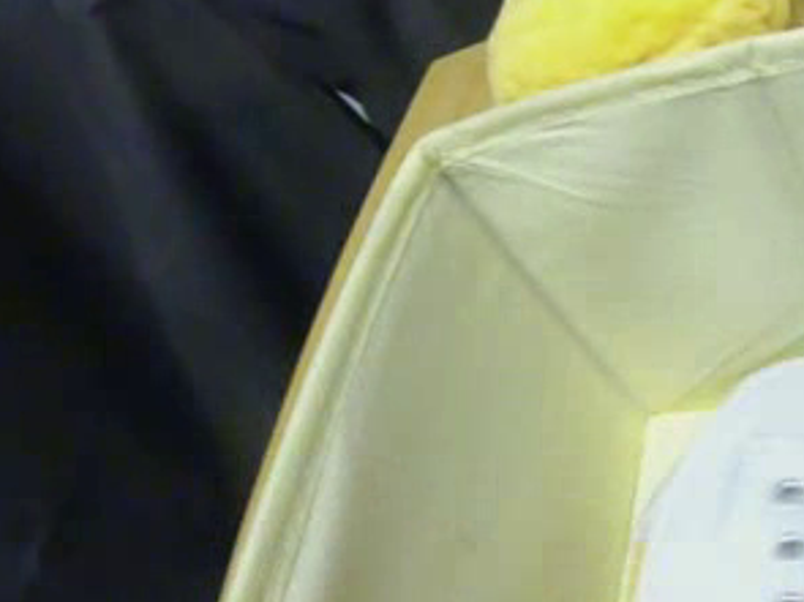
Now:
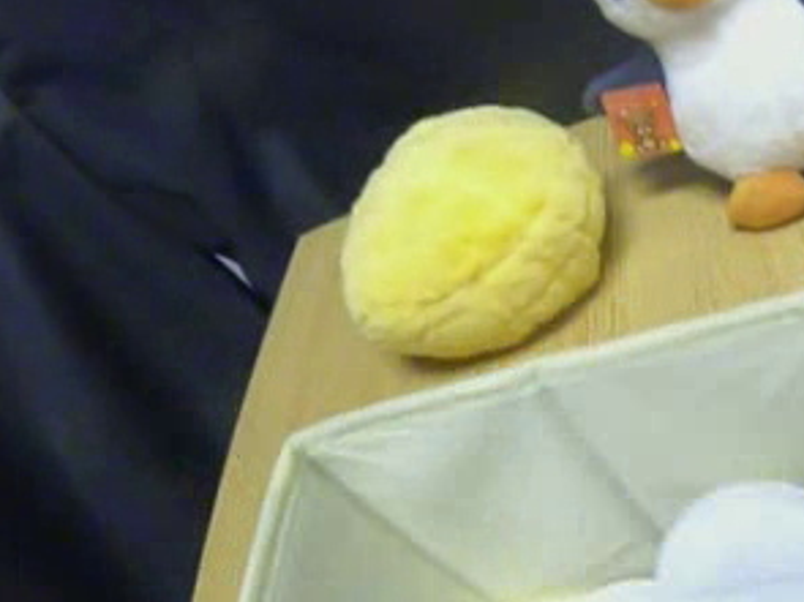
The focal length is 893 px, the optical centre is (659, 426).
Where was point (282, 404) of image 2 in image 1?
[402, 224]
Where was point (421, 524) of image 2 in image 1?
[566, 276]
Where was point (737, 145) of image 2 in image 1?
out of view
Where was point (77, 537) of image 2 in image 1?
[163, 385]
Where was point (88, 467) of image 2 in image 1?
[184, 312]
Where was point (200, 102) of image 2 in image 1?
out of view
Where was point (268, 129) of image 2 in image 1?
out of view
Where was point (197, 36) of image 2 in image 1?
out of view
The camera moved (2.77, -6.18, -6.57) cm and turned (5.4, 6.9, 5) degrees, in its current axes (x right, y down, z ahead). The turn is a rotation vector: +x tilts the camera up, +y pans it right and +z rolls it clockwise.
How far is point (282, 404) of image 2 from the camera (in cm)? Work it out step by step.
Match in image 1: (402, 224)
Lens distortion: too large to triangulate
Depth ~ 59.6 cm
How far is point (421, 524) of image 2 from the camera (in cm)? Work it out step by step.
Match in image 1: (566, 276)
Lens distortion: too large to triangulate
Depth ~ 32.4 cm
